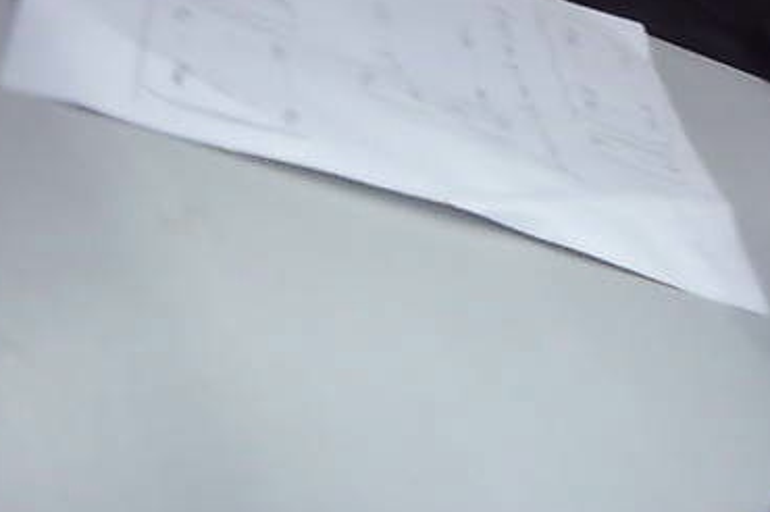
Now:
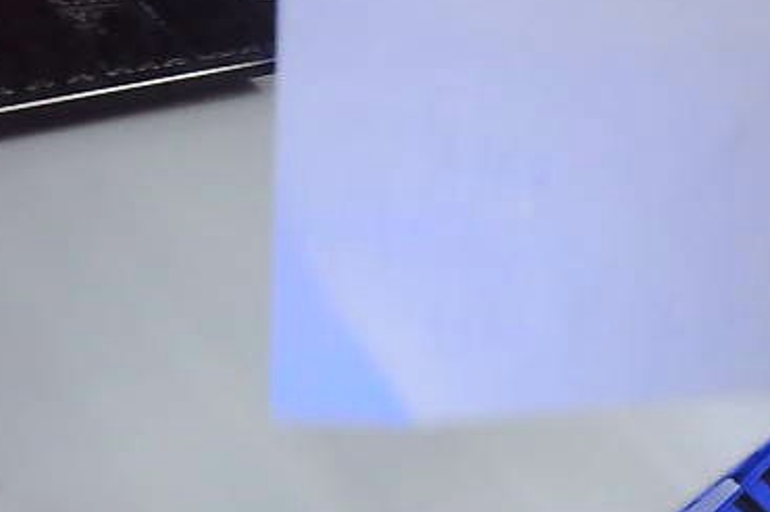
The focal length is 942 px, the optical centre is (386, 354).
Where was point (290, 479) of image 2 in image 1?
[524, 284]
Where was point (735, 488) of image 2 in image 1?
out of view
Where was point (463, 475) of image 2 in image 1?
[715, 325]
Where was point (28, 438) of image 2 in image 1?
[235, 171]
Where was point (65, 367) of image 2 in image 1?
[277, 109]
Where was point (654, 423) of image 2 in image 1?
out of view
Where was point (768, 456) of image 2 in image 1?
out of view
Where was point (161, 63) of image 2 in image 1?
out of view
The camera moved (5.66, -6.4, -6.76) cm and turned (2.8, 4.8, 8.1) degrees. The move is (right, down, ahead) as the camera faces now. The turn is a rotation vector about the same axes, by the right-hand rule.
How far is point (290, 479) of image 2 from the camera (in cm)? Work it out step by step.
Same point in image 1: (524, 284)
Lens distortion: small
With the camera's turn undone = (524, 284) rotated by (-2.8, -4.8, -8.1) degrees = (436, 317)
Parallax in y = 317 − 479 = -162 px
Pixels from centre = 317 − 354 = -37 px
Depth = (focal length × move down − pixels from centre × move ahead) ÷ parallax = (942 × (-6.4) − (-37) × (-6.76)) ÷ (-162) = (-6028.8 − 250.12) ÷ (-162) = -6278.92 ÷ (-162) = 38.8 cm
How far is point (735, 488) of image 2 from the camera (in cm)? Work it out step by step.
Same point in image 1: out of view, so can't triangulate
Estimated depth ≈ 105.0 cm
